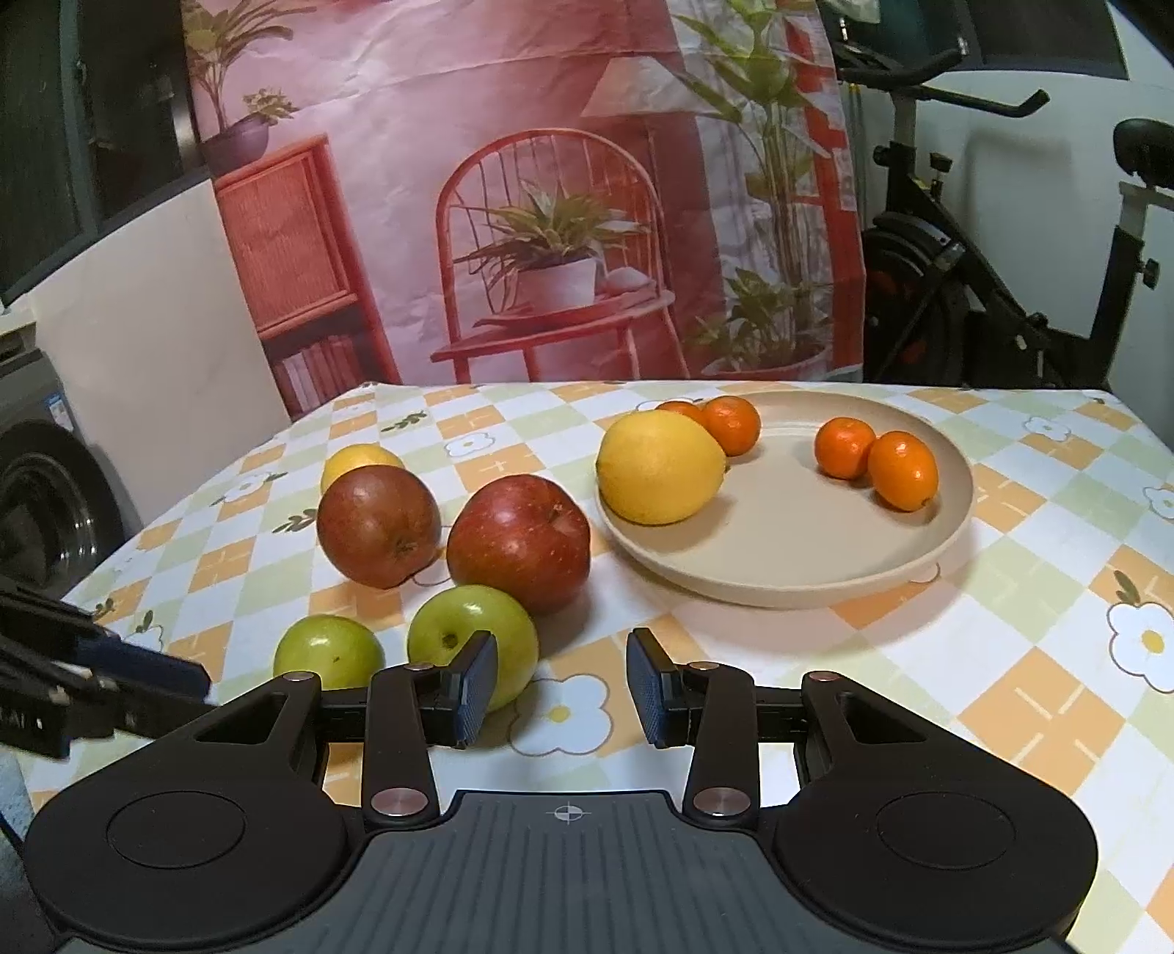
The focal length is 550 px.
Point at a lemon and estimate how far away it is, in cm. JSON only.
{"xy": [658, 465], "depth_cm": 24.8}
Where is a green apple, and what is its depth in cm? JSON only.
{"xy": [454, 614], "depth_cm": 18.6}
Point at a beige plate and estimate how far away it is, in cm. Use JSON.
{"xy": [784, 538], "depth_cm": 24.6}
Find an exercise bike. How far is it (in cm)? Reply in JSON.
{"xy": [943, 319], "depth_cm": 94.9}
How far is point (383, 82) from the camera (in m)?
0.655
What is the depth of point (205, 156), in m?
0.617
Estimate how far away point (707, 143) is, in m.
0.844
